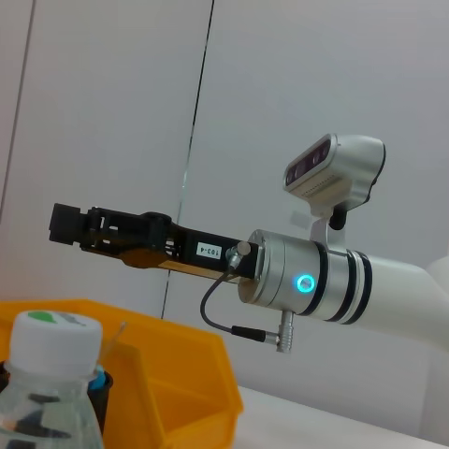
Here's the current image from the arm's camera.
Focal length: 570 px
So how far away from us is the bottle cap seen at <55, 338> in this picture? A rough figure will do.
8 in

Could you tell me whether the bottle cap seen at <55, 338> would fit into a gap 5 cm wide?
yes

